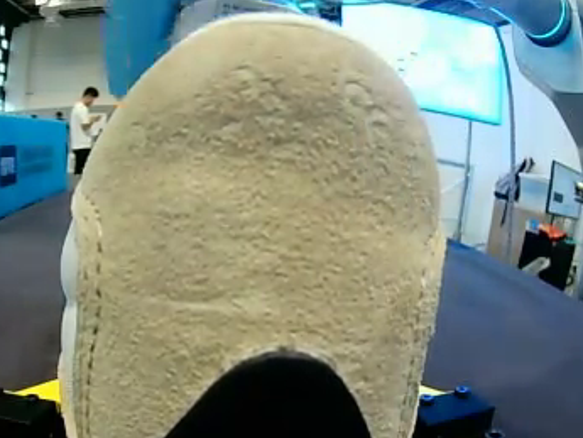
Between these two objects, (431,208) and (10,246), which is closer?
(431,208)

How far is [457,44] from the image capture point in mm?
1769

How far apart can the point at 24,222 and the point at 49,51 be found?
6.868 metres

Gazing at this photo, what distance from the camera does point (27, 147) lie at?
1.382 feet

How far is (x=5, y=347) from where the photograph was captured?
0.128 metres

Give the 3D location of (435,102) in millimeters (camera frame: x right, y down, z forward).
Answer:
(842, -664, 1867)

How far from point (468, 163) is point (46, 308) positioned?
3.284 m

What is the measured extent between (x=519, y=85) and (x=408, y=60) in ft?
5.357

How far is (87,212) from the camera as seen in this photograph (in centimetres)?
5.6

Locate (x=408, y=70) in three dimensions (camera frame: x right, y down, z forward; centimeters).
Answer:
(69.8, -85.2, 187.2)

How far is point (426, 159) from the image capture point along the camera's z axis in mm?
69

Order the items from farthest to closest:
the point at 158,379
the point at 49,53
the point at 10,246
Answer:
the point at 49,53, the point at 10,246, the point at 158,379

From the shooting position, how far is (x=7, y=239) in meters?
0.282

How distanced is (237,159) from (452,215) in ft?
11.513

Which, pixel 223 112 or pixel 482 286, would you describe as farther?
pixel 482 286

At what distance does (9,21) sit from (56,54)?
146.7cm

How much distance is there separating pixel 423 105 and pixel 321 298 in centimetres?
208.9

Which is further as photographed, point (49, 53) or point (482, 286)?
point (49, 53)

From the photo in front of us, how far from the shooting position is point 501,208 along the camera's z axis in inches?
102.60

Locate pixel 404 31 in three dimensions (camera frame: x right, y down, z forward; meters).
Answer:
(0.700, -1.089, 1.823)

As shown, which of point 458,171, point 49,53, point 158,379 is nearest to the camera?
point 158,379

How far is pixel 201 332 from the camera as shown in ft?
0.177

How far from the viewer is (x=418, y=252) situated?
2.63 inches
